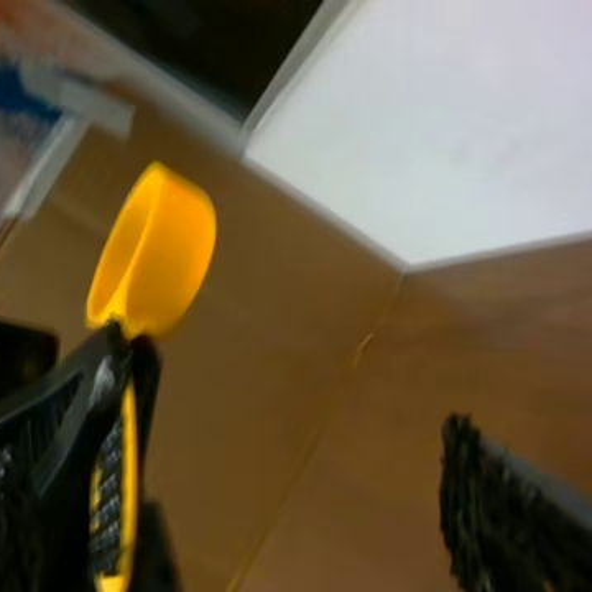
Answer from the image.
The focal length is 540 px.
How far is the scoop at [152, 247] from the fingertips, broken down into sideways, up-down and forward-back in centimeters?
left by 2.2 cm, then up by 1.3 cm, then forward by 9.0 cm
